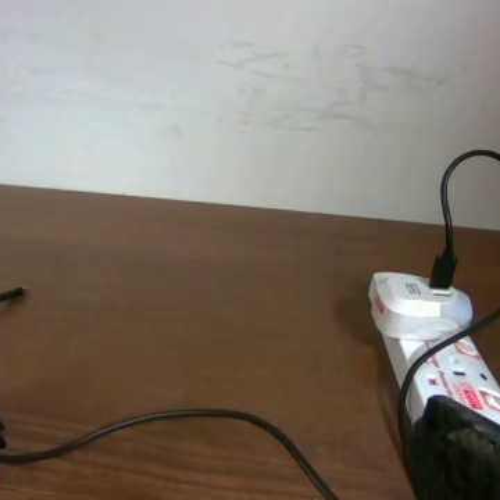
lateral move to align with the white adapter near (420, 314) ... 16.1cm right
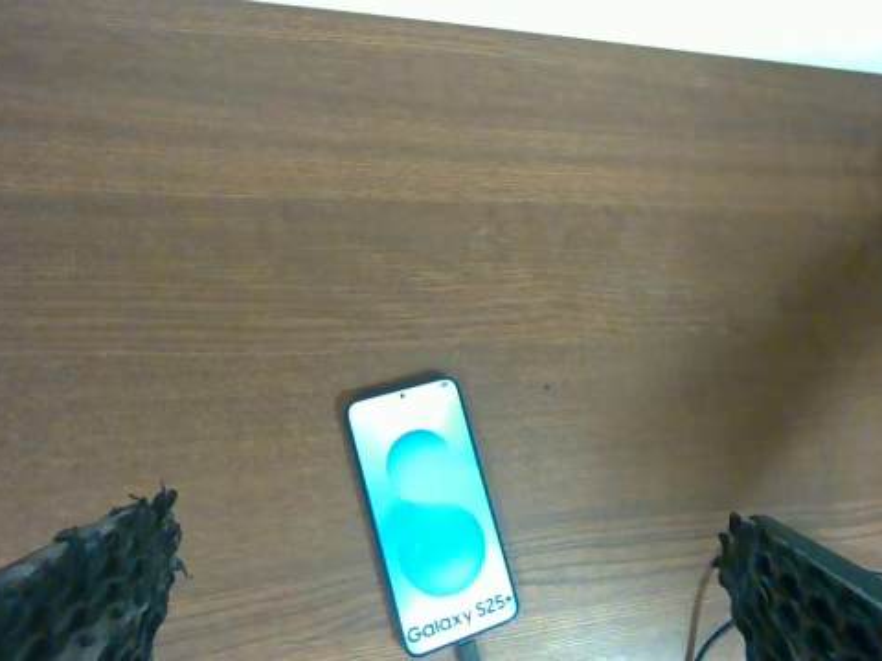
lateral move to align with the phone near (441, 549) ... 1.1cm left
